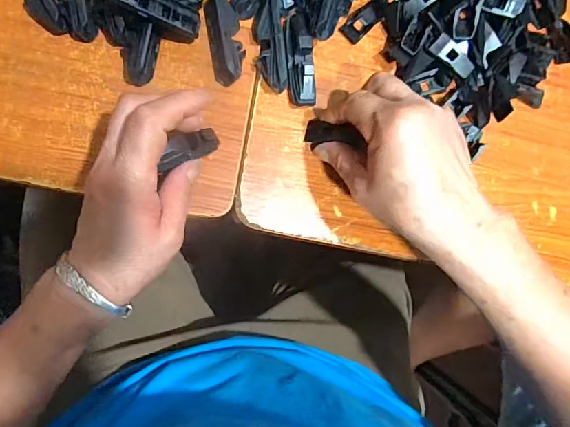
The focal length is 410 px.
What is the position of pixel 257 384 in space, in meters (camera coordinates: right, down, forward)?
(-0.023, 0.132, 0.320)

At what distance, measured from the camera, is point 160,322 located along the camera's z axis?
415mm

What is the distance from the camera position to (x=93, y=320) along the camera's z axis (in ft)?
0.81

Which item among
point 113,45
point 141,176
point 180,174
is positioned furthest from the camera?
point 113,45

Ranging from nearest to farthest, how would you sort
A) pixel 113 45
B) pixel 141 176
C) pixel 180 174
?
1. pixel 141 176
2. pixel 180 174
3. pixel 113 45

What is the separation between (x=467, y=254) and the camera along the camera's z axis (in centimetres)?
26.5

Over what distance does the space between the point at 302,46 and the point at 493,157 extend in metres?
0.19

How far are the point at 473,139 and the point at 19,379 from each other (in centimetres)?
38.5

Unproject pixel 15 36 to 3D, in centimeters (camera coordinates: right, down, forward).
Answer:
(-20.7, -13.6, 28.8)

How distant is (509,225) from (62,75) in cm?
32.8

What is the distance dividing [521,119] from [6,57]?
431mm

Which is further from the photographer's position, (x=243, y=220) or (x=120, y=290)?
(x=243, y=220)

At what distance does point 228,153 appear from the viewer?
1.052 ft

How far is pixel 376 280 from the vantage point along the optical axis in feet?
1.67

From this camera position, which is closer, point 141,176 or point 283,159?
point 141,176

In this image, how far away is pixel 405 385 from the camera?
0.48 metres

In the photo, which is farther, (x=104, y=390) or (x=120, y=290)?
(x=104, y=390)

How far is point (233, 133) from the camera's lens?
0.32 metres

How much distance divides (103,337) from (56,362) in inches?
5.57

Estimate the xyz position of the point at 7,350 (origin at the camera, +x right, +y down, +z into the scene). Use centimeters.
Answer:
(-16.5, 8.1, 22.5)

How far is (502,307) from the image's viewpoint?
0.27m

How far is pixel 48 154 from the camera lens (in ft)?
0.94

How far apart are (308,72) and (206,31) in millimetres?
89
